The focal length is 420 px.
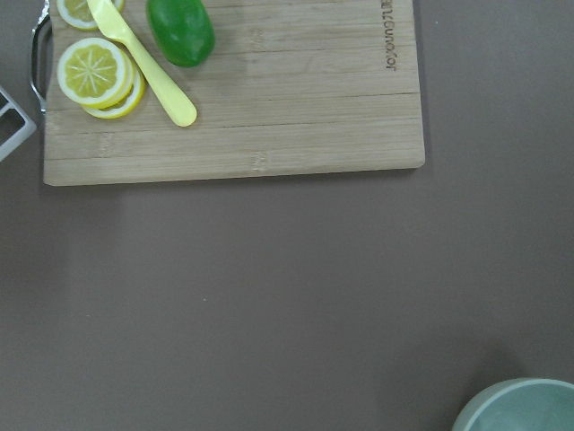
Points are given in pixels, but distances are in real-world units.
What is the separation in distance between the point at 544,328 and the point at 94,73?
0.45 meters

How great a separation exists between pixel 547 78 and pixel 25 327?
0.52 m

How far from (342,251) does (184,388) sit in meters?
0.18

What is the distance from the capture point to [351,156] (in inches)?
14.28

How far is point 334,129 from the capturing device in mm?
365

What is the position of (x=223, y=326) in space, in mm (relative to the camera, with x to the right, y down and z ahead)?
(-55, 94, 361)

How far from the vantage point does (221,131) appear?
1.192 ft

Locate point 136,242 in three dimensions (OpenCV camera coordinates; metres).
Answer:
(-0.133, 0.022, 0.368)

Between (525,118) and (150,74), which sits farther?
(525,118)

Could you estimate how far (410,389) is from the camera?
1.170 ft

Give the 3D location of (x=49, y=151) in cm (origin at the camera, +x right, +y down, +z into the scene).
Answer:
(-20.5, -5.8, 36.0)

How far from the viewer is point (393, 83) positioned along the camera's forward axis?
370mm

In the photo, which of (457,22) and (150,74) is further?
(457,22)

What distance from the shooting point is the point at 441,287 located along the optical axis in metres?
0.37

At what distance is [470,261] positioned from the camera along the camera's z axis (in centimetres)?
36.9

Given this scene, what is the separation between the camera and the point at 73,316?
1.182ft

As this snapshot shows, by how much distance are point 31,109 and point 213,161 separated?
6.99 inches

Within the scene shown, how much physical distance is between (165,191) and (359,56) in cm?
21.1

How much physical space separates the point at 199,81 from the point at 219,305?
0.20 metres

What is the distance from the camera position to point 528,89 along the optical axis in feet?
1.27
